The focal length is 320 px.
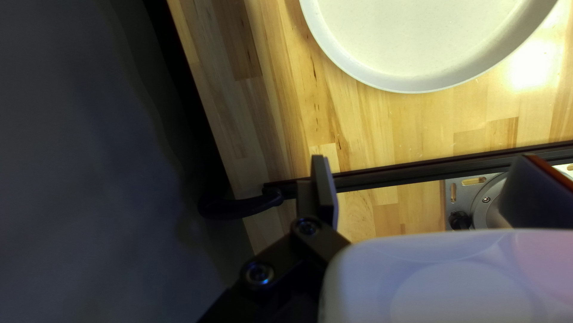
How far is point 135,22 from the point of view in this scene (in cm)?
44.3

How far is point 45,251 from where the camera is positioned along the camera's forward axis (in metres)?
0.287

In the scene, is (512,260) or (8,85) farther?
(8,85)

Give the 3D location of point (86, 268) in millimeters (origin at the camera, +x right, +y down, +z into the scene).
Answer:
(-203, 101, 323)

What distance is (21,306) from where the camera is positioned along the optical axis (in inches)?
10.36

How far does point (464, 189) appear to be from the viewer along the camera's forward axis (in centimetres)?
41.2

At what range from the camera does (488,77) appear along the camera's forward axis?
1.143 feet

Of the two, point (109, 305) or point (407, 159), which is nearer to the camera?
point (109, 305)

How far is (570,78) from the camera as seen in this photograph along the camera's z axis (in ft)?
1.116

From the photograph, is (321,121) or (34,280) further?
(321,121)

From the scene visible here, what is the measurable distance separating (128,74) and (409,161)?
383mm

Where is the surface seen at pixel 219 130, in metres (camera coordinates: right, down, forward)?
(-0.087, -0.050, 0.416)

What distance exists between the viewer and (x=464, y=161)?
389 mm

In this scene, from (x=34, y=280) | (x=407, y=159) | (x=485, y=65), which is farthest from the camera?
(x=407, y=159)

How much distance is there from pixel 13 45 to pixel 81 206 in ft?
0.519

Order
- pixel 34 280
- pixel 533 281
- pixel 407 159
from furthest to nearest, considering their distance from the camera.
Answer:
pixel 407 159 > pixel 34 280 > pixel 533 281

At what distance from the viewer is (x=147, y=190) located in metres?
0.422

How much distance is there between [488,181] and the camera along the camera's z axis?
1.309ft

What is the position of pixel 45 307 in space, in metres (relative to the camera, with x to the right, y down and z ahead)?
(-0.212, 0.122, 0.280)

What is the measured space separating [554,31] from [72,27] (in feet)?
1.657

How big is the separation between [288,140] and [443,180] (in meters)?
0.208

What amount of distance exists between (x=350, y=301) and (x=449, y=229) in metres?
0.442

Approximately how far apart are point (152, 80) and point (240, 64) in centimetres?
16.7
